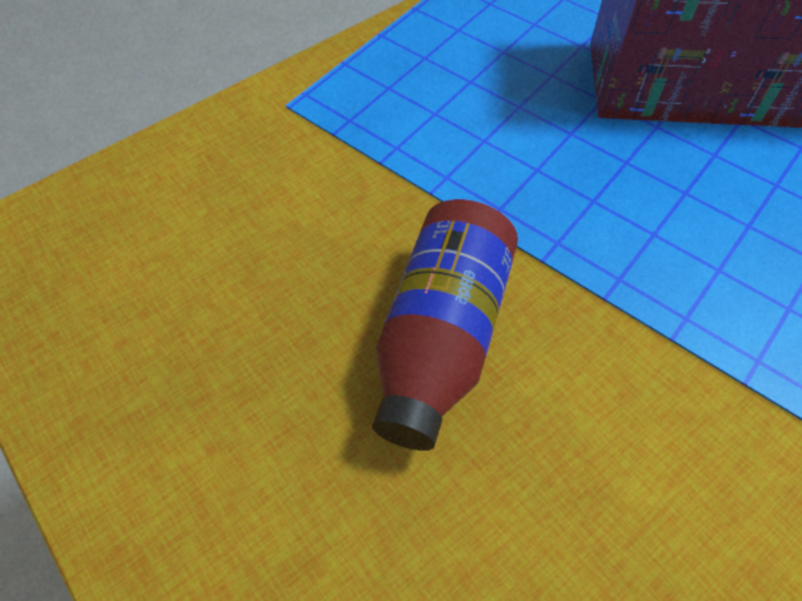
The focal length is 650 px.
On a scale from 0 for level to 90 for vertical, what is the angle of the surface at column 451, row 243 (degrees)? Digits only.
9
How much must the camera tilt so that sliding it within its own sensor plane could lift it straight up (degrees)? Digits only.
58
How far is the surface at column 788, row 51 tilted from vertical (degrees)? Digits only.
0
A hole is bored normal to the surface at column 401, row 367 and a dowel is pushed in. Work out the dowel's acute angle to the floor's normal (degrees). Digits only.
38
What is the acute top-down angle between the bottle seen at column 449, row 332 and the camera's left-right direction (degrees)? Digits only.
72
